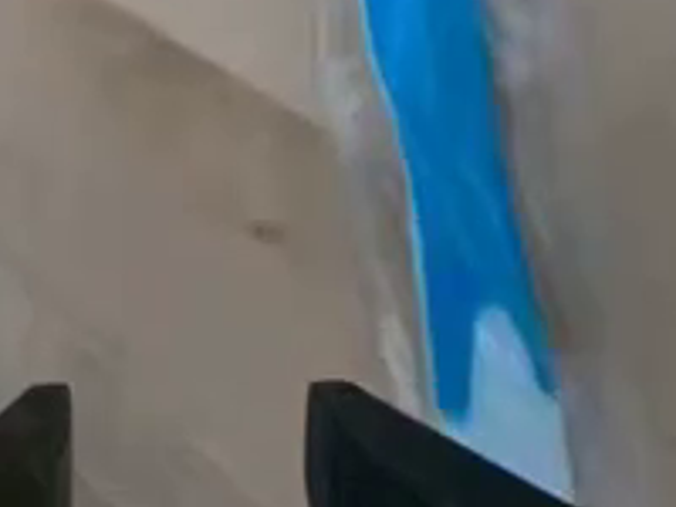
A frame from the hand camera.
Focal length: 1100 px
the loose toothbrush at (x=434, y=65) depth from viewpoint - 0.118 m.
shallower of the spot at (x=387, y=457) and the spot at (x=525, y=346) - The spot at (x=387, y=457).
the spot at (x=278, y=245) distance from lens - 0.140 m.
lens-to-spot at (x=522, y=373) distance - 0.128 m.
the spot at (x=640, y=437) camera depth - 0.128 m.
